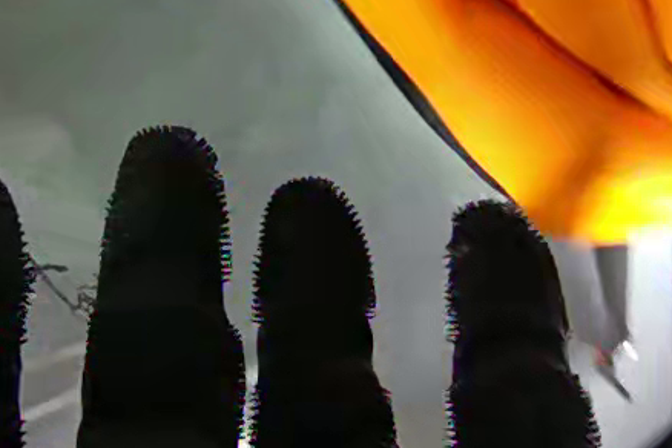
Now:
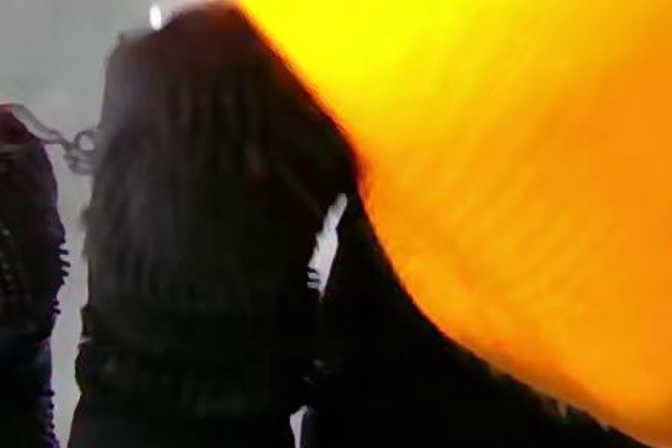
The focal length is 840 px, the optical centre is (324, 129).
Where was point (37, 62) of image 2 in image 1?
[236, 110]
